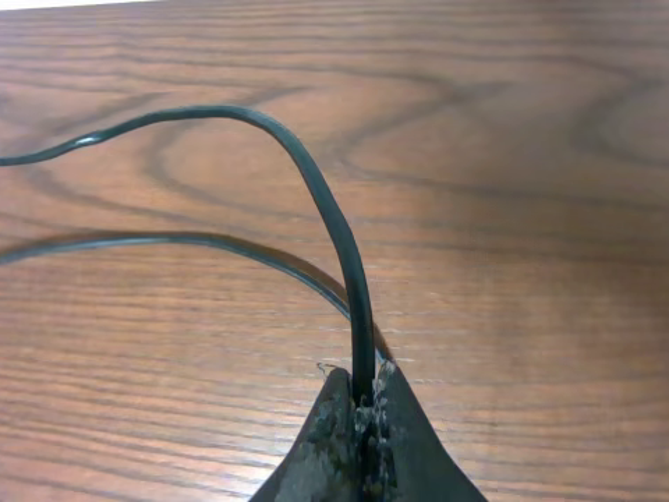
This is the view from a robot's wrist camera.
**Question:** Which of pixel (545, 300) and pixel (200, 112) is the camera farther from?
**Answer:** pixel (200, 112)

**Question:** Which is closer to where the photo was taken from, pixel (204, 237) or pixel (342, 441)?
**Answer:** pixel (342, 441)

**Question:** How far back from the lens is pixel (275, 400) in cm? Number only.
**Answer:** 23.1

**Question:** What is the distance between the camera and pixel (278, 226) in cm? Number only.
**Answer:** 24.7

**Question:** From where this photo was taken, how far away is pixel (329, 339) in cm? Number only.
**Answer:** 23.1

